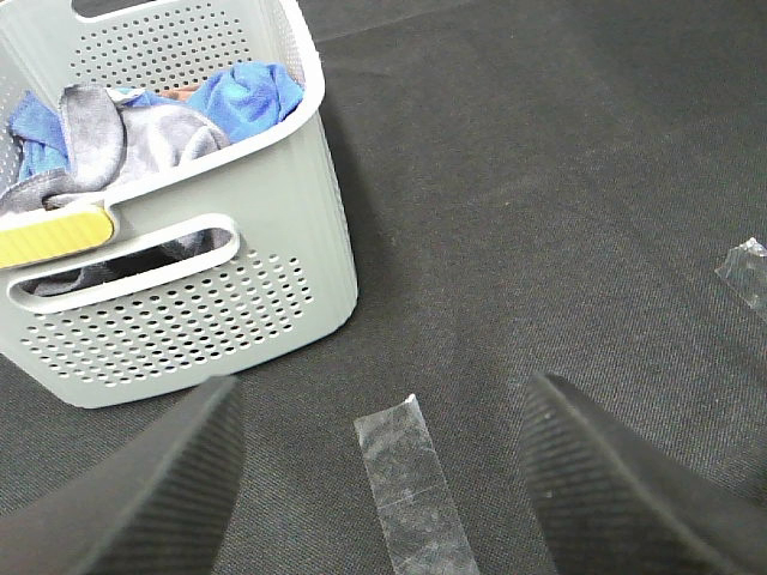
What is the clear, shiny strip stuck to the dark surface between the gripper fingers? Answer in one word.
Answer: Tape
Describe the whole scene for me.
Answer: A pale grey plastic basket with small holes in its side sits at the left on a dark fabric surface, holding blue and grey cloths, with a yellow piece on its rim. Strips of clear tape are stuck to the surface, and two dark, ridged gripper fingers reach in from the bottom of the view.
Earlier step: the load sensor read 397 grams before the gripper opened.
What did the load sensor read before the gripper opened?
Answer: The load sensor read 397 grams.
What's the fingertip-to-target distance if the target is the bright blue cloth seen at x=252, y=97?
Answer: The straight-line distance between the gripper tips and the bright blue cloth seen at x=252, y=97 is 43.9 centimetres.
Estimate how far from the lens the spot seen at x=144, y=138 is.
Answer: The camera sees the spot seen at x=144, y=138 at a depth of 49.2 centimetres.
